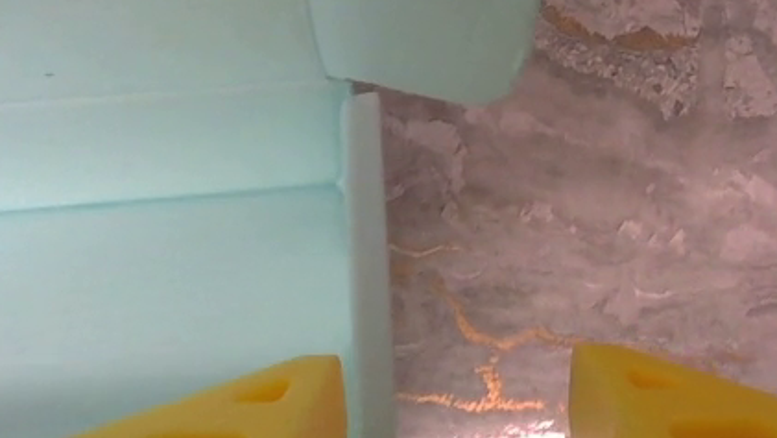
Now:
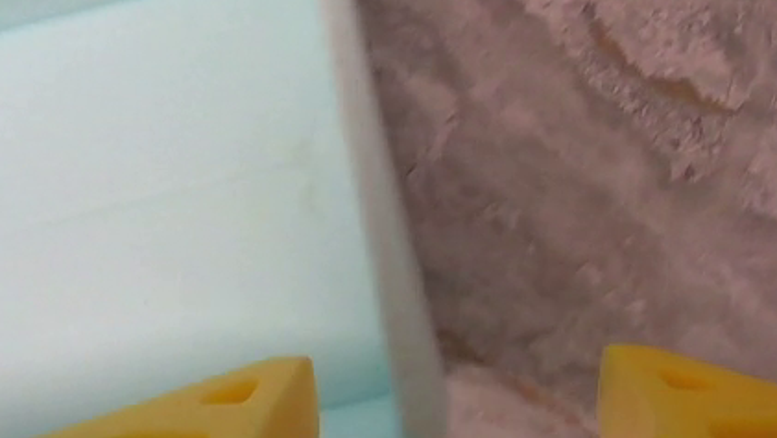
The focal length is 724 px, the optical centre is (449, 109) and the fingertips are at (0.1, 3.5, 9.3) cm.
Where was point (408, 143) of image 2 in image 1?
[430, 185]
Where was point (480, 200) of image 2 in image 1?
[513, 207]
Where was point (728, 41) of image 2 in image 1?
out of view
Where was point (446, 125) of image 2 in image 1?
[457, 156]
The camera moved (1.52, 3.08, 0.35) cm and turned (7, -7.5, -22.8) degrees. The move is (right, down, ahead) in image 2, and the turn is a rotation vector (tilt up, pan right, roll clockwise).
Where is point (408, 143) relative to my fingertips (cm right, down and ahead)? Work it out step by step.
Same point in image 1: (430, 185)
Lens distortion: small
Without the rotation = (430, 185) rotated by (-7, 7.5, 22.8) degrees = (477, 279)
Shift in y = 279 - 143 = 136 px
Pixels from centre = 279 - 109 = 170 px
Depth = (focal length * move down - pixels from centre * move ahead) / shift = (724 * 3.08 - 170 * 0.35) / 136 = (2229.92 - 59.5) / 136 = 2170.42 / 136 = 16.0 cm
Right of the camera = (x - centre x) * depth / focal length = (408 - 449) * 16.0 / 724 = -0.9 cm
Down from the camera = (y - centre y) * depth / focal length = (143 - 109) * 16.0 / 724 = 0.8 cm
Offset = (right, down, depth) - fingertips = (-0.9, 0.8, 16.0) - (0.1, 3.5, 9.3) = (-1.0, -2.7, 6.7) cm
Between the fingers? no
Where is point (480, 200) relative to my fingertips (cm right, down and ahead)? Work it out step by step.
Same point in image 1: (513, 207)
Lens distortion: small
Without the rotation = (513, 207) rotated by (-7, 7.5, 22.8) degrees = (548, 337)
Shift in y = 337 - 200 = 137 px
Pixels from centre = 337 - 109 = 228 px
Depth = (focal length * move down - pixels from centre * move ahead) / shift = (724 * 3.08 - 228 * 0.35) / 137 = (2229.92 - 79.8) / 137 = 2150.12 / 137 = 15.7 cm
Right of the camera = (x - centre x) * depth / focal length = (480 - 449) * 15.7 / 724 = 0.7 cm
Down from the camera = (y - centre y) * depth / focal length = (200 - 109) * 15.7 / 724 = 2.0 cm
Offset = (right, down, depth) - fingertips = (0.7, 2.0, 15.7) - (0.1, 3.5, 9.3) = (0.6, -1.5, 6.4) cm
Between the fingers? no
